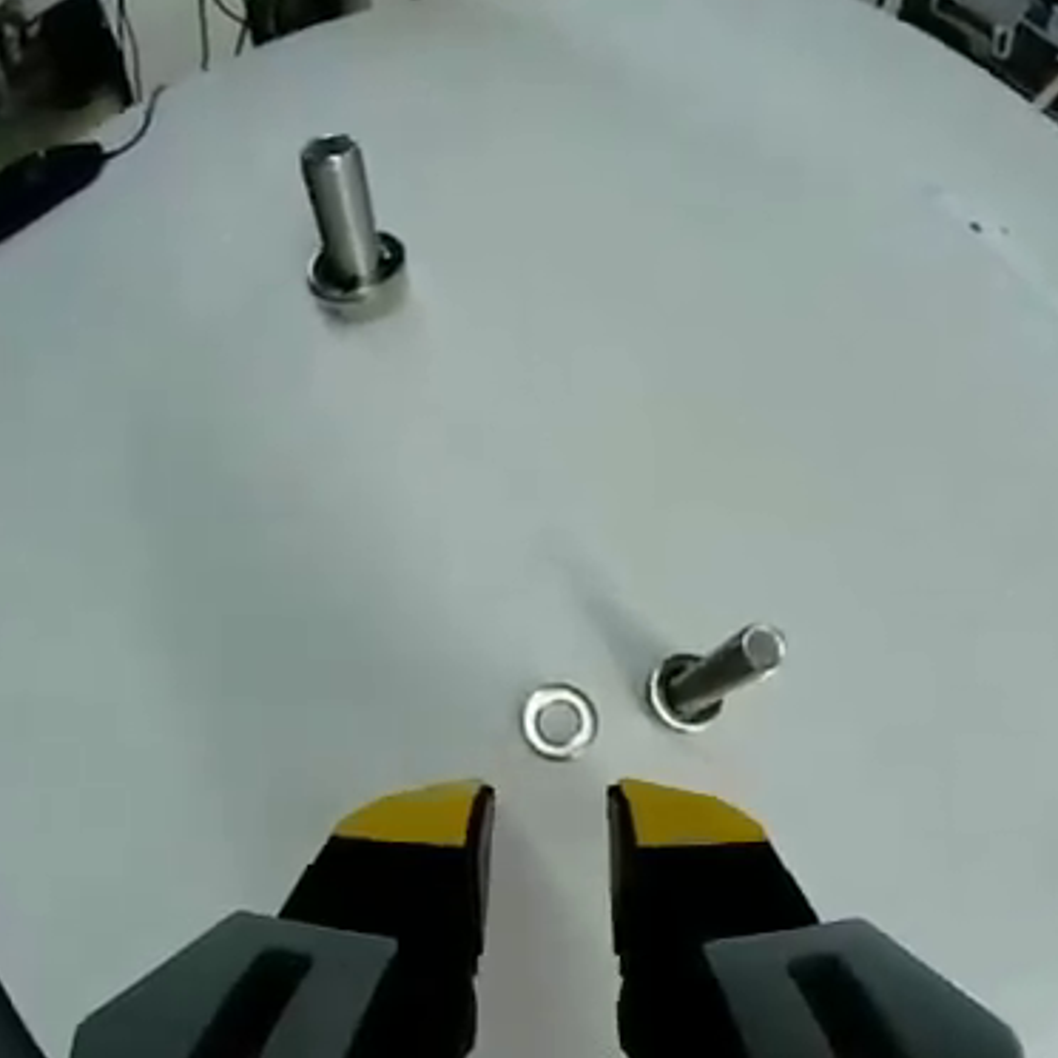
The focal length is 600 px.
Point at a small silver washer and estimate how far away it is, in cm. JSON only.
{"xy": [556, 695], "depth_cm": 15.0}
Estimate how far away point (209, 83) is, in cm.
31.7
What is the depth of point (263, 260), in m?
0.219
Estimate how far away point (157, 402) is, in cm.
18.7
